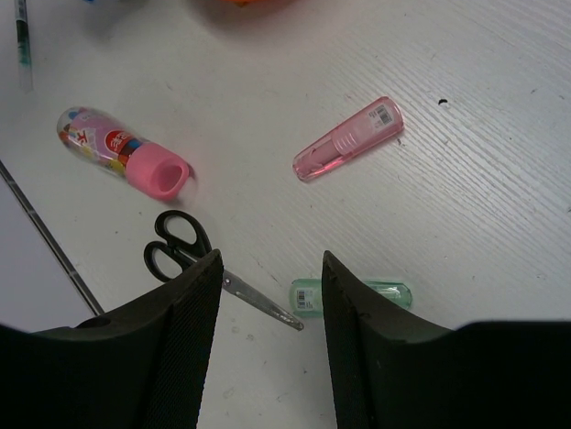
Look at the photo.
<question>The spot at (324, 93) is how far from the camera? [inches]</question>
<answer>10.8 inches.</answer>
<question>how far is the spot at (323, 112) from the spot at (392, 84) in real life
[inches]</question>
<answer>2.1 inches.</answer>
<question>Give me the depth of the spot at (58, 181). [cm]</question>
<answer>38.8 centimetres.</answer>
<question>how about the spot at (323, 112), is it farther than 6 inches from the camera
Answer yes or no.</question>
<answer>Yes.</answer>
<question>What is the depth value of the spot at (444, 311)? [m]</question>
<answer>0.234 metres.</answer>
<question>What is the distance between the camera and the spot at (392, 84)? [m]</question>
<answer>0.255 metres.</answer>
